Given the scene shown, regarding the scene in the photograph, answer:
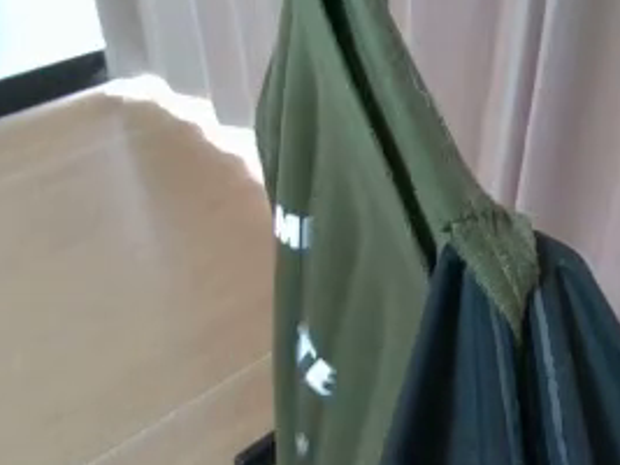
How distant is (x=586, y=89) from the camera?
0.854m

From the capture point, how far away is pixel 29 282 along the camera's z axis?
146.4cm

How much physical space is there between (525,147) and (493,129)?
62 millimetres

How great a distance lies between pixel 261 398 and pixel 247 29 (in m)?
0.600

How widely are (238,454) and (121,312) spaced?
0.375m

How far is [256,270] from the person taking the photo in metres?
1.404

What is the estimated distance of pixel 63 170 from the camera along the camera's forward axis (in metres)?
1.697

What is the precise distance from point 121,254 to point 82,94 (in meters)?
0.586

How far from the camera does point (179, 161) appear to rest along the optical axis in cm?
167.2

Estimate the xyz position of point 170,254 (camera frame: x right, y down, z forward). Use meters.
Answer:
(-0.247, 0.043, 1.465)

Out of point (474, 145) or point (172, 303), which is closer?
point (474, 145)

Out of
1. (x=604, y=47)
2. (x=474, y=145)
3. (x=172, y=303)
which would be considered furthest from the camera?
(x=172, y=303)

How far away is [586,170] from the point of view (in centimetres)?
91.7

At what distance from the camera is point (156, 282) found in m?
1.417

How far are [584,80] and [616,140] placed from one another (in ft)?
0.284

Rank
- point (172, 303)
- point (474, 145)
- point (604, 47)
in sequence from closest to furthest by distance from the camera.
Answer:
point (604, 47) < point (474, 145) < point (172, 303)

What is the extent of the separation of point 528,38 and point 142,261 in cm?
84.5

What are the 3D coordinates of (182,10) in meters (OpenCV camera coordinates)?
(-0.222, -0.403, 1.479)

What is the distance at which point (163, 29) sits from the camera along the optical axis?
1565mm

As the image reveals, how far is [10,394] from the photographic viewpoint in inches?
50.38

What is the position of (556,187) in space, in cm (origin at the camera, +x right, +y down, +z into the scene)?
(32.1, -6.0, 95.5)

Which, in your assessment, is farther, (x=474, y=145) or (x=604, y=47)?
(x=474, y=145)
